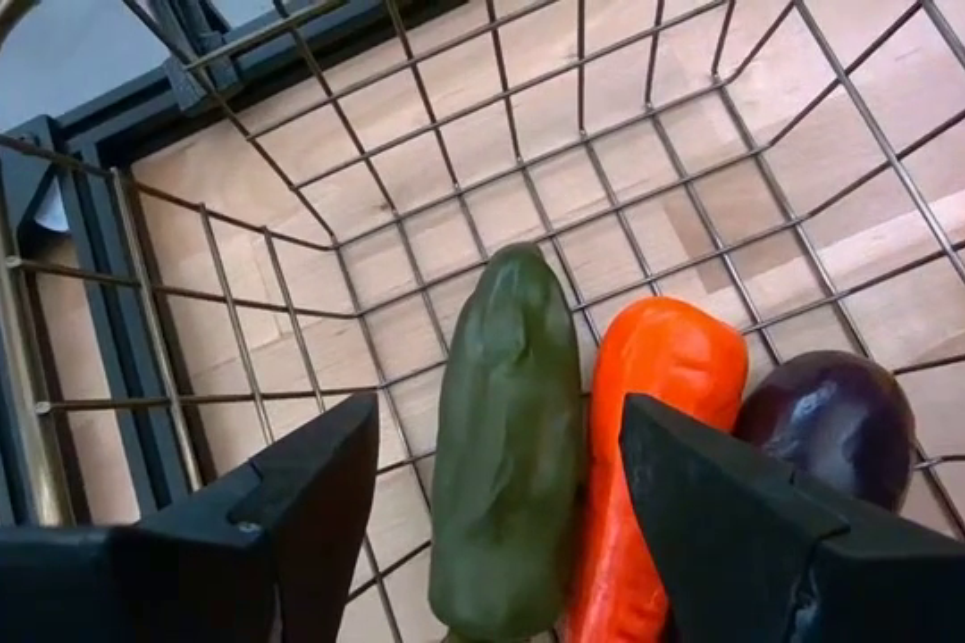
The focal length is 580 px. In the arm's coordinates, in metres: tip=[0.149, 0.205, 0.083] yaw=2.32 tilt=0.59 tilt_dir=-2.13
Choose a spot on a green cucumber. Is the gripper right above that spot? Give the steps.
Green cucumber: at (503, 438)
Going straight down, the gripper lands at: (511, 437)
Error right in the picture ≈ -0.003 m
Error up in the picture ≈ 0.000 m
Picture right, in the arm's axes = (cos(yaw), sin(yaw)) = (cos(2.32), sin(2.32)) = (-0.681, 0.732)
Picture up, in the arm's axes = (-sin(yaw), cos(yaw)) = (-0.732, -0.681)
Move = error right × picture right + error up × picture up = -0.003 × (-0.681, 0.732) + 0.000 × (-0.732, -0.681) = (0.002, -0.002) m
New position = tip + move = (0.149, 0.205) + (0.002, -0.002) = (0.151, 0.203) m
Length of the move = √(0.002² + (-0.002)²) = 0.003 m
Lined up (within 0.02 m)? 0.003 < 0.02, so yes
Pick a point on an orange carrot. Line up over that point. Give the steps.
Orange carrot: at (669, 354)
Going straight down, the gripper lands at: (511, 437)
Error right in the picture ≈ 0.042 m
Error up in the picture ≈ 0.022 m
Picture right, in the arm's axes = (cos(yaw), sin(yaw)) = (cos(2.32), sin(2.32)) = (-0.681, 0.732)
Picture up, in the arm's axes = (-sin(yaw), cos(yaw)) = (-0.732, -0.681)
Move = error right × picture right + error up × picture up = 0.042 × (-0.681, 0.732) + 0.022 × (-0.732, -0.681) = (-0.045, 0.016) m
New position = tip + move = (0.149, 0.205) + (-0.045, 0.016) = (0.104, 0.221) m
Length of the move = √((-0.045)² + 0.016²) = 0.048 m
Lined up already (within 0.02 m)? 0.048 ≥ 0.02, so no
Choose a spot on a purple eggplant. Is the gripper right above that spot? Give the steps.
Purple eggplant: at (840, 424)
Going straight down, the gripper lands at: (511, 437)
Error right in the picture ≈ 0.084 m
Error up in the picture ≈ 0.002 m
Picture right, in the arm's axes = (cos(yaw), sin(yaw)) = (cos(2.32), sin(2.32)) = (-0.681, 0.732)
Picture up, in the arm's axes = (-sin(yaw), cos(yaw)) = (-0.732, -0.681)
Move = error right × picture right + error up × picture up = 0.084 × (-0.681, 0.732) + 0.002 × (-0.732, -0.681) = (-0.059, 0.060) m
New position = tip + move = (0.149, 0.205) + (-0.059, 0.060) = (0.090, 0.265) m
Length of the move = √((-0.059)² + 0.060²) = 0.084 m
Lined up (within 0.02 m)? 0.084 ≥ 0.02, so no
